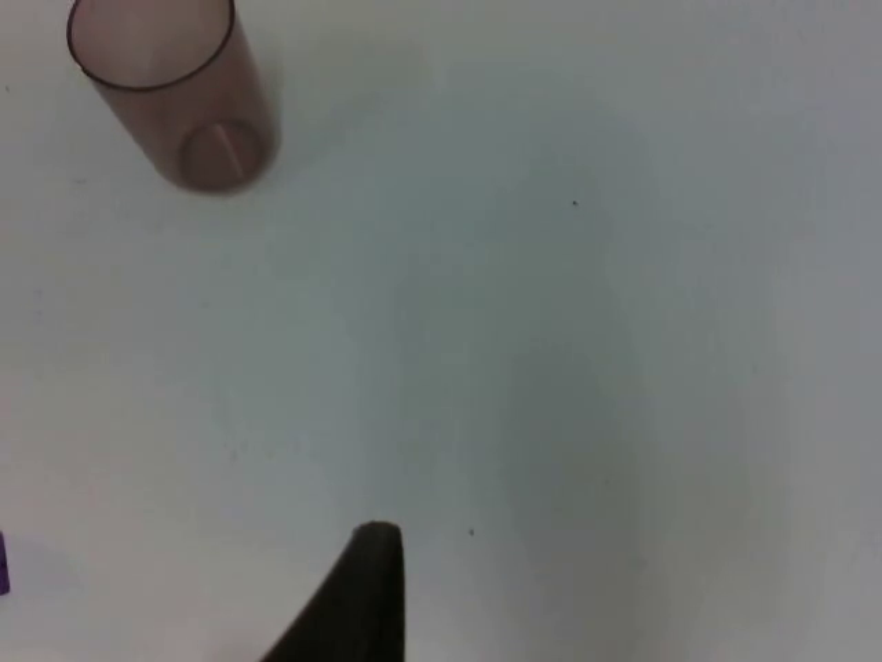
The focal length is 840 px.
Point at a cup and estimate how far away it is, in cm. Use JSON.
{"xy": [170, 62], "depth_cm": 39.4}
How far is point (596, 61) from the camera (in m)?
0.451
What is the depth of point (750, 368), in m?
0.388
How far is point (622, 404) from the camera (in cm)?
38.5
